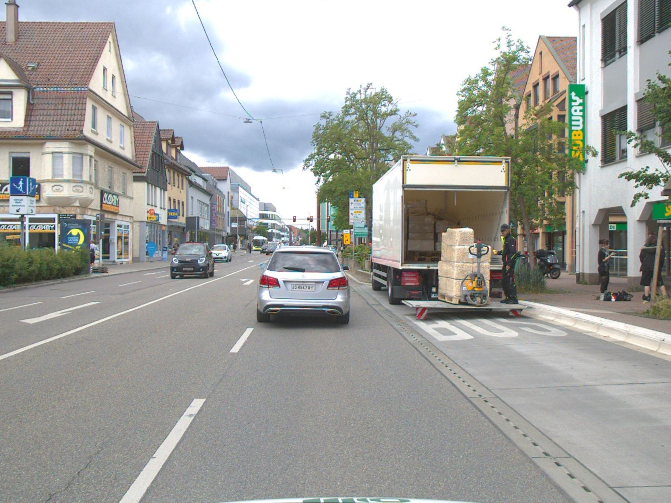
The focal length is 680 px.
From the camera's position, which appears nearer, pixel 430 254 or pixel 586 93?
pixel 430 254

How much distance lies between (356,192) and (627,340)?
171 ft

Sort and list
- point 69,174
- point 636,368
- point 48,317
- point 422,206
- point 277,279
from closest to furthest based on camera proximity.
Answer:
point 636,368 < point 277,279 < point 48,317 < point 422,206 < point 69,174

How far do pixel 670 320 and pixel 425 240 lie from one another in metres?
8.99

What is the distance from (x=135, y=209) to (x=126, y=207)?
6.30 metres

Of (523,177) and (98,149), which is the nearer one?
(523,177)

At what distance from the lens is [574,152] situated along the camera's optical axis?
25.0 metres

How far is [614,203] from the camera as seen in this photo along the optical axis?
930 inches

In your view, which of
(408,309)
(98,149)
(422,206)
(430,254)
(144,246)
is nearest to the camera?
(408,309)

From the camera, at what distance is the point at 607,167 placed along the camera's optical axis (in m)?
24.1

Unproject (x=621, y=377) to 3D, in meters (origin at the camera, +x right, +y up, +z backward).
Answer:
(3.28, -1.38, -7.84)

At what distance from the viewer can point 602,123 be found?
2455cm

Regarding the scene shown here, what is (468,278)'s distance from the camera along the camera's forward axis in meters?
14.5

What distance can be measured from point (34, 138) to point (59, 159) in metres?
1.69

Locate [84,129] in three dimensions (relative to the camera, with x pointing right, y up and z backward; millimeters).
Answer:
(-14524, 6736, -38842)

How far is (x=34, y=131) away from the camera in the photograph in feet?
126

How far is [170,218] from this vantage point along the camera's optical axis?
63938 millimetres

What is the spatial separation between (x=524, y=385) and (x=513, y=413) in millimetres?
1205

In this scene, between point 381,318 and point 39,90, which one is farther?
point 39,90

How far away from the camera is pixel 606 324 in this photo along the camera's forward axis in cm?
1160

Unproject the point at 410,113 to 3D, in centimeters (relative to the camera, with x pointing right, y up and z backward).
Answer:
(837, 1467, -7563)

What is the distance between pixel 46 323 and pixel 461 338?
24.7ft

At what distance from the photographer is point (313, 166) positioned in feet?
220
